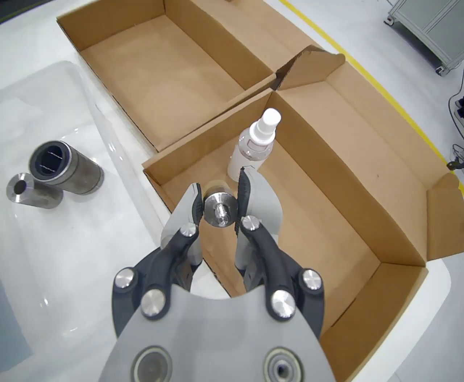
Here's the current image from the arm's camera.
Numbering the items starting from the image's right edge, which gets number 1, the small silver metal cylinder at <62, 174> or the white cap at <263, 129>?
the white cap
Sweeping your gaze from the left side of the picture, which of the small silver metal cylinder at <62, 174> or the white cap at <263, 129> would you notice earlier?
the small silver metal cylinder
